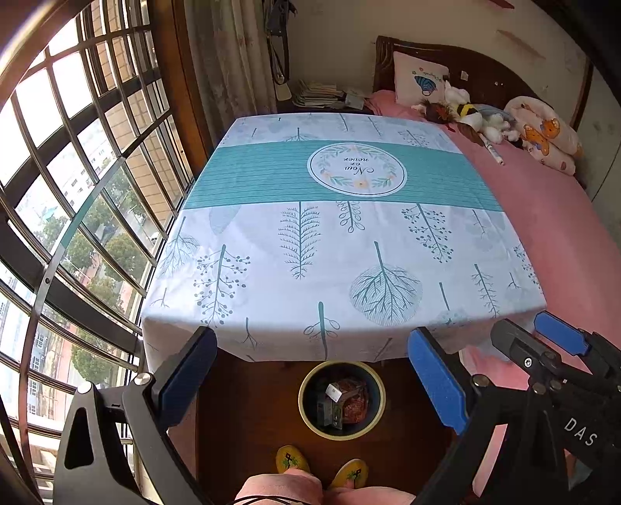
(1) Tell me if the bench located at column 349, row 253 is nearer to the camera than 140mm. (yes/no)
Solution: no
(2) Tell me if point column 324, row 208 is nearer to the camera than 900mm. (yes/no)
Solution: yes
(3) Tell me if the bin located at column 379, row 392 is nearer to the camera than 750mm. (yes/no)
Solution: yes
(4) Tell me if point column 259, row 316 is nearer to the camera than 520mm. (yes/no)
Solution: yes
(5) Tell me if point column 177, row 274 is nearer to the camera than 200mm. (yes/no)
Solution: no
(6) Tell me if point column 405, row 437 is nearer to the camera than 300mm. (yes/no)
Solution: no
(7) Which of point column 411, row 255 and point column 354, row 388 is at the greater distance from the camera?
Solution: point column 354, row 388
